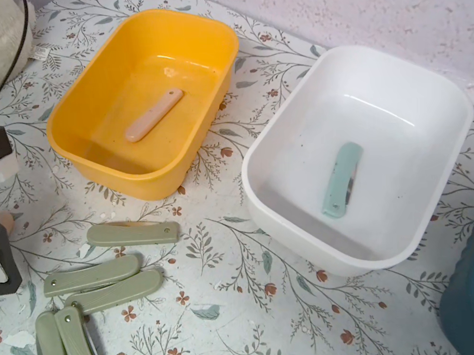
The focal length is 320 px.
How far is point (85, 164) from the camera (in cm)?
32.3
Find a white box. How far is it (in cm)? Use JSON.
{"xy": [311, 246], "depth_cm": 27.7}
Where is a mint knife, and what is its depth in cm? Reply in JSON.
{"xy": [342, 180], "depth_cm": 36.4}
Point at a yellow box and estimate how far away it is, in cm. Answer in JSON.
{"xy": [142, 188], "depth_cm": 33.0}
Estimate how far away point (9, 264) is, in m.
0.296
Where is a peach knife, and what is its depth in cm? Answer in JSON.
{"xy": [154, 115], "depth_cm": 41.8}
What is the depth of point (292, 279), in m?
0.324
